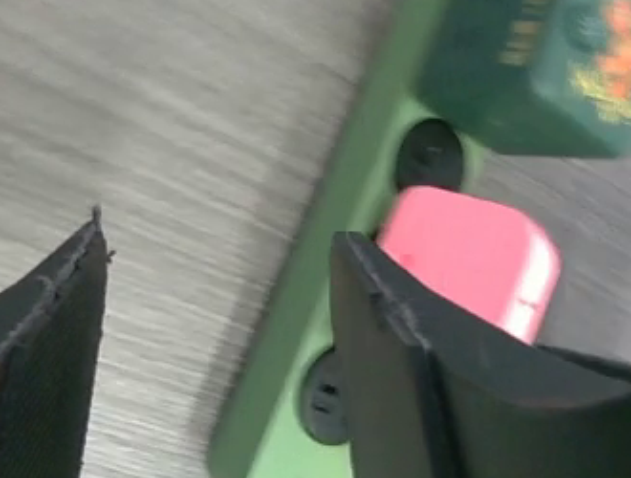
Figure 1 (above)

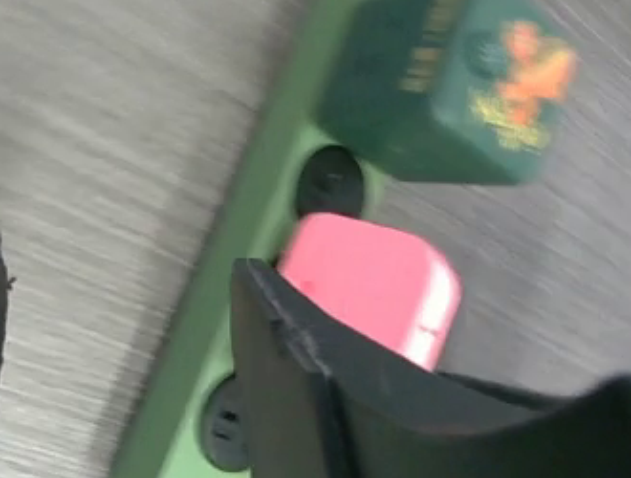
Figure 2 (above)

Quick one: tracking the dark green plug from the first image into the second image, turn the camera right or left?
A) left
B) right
A
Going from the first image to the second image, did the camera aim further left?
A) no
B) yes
A
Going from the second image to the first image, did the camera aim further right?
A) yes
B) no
B
